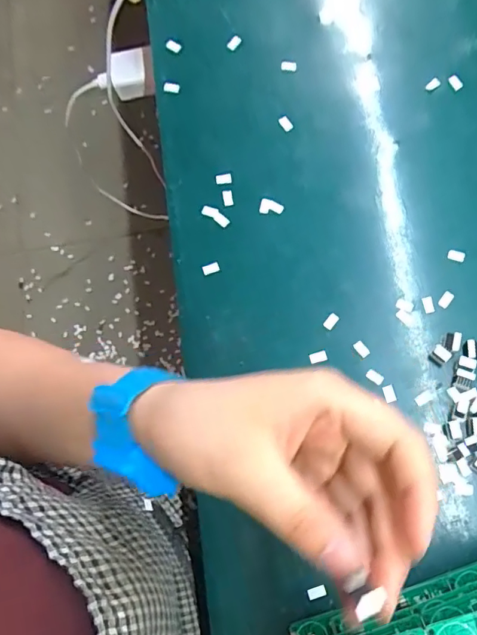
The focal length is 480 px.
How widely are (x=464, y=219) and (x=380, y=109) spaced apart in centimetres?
10.7

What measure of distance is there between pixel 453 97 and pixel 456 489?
0.302 m

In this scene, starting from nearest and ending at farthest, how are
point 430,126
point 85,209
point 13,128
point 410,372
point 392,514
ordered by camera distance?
point 392,514, point 410,372, point 430,126, point 85,209, point 13,128

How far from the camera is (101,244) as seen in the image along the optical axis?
1178 mm

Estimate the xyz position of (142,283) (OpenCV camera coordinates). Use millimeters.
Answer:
(-204, -57, 1161)

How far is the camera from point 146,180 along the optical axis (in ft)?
4.306

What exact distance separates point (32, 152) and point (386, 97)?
3.381 feet

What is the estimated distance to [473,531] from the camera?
27.1 cm

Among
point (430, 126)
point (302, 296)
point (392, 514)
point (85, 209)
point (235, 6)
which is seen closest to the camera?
point (392, 514)

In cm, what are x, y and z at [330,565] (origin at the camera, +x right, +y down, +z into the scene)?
(3.2, 8.8, 15.1)

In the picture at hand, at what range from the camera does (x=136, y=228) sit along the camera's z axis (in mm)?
1191

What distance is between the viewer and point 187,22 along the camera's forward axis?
444mm

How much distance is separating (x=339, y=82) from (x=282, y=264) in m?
0.155

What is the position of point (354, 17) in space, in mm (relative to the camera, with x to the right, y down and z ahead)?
(97, -230, 421)

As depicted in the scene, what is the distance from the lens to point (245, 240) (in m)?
0.372

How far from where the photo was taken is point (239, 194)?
38.8cm

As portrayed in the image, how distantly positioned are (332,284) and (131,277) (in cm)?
86.9

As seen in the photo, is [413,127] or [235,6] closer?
[413,127]

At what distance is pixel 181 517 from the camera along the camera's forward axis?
40.5 cm

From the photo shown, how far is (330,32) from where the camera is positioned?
1.409 ft

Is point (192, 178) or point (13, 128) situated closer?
point (192, 178)

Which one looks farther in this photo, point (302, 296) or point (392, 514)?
point (302, 296)

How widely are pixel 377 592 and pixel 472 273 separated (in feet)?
0.868
